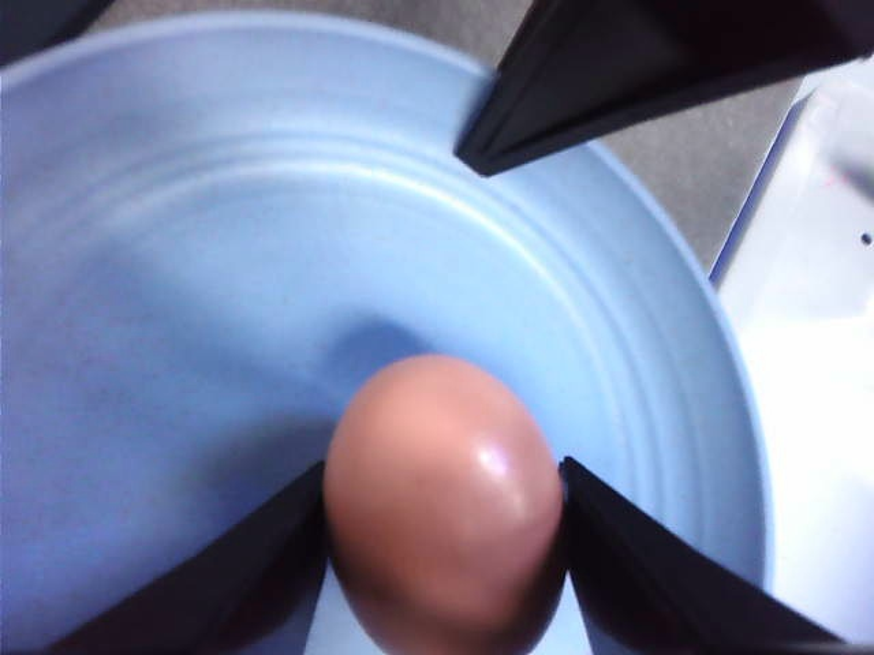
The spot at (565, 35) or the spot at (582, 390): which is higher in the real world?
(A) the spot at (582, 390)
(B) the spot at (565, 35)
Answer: B
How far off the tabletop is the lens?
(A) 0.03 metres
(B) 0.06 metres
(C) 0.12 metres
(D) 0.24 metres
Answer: D
